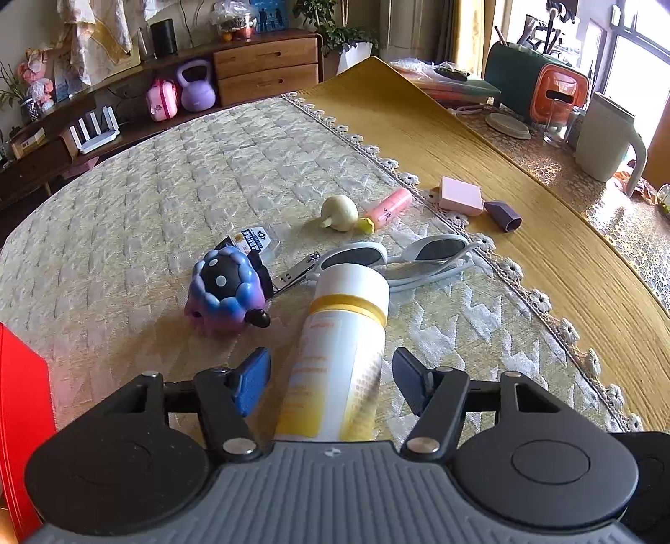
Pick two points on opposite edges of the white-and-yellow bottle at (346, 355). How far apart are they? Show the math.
True span ≈ 4.1 cm
Edge pixels: (297, 349), (381, 360)
Span in the image = √((381 - 297)² + (360 - 349)²) = 85 px
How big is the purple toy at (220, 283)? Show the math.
True span ≈ 5.0 cm
Edge pixels: (215, 249), (229, 332)
Span in the image = √((229 - 215)² + (332 - 249)²) = 84 px
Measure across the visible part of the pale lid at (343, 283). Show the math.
True span ≈ 4.1 cm
Edge pixels: (318, 277), (389, 295)
Span in the image = √((389 - 318)² + (295 - 277)²) = 73 px
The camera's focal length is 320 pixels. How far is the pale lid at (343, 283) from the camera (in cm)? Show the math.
Depth = focal length × true span / span in the image = 320 × 4.1 / 73 = 18.0 cm
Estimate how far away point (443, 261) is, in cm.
21.2
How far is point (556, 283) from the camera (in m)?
0.219
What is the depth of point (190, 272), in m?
0.228
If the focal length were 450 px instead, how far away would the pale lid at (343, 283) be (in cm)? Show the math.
Depth = focal length × true span / span in the image = 450 × 4.1 / 73 = 25.3 cm
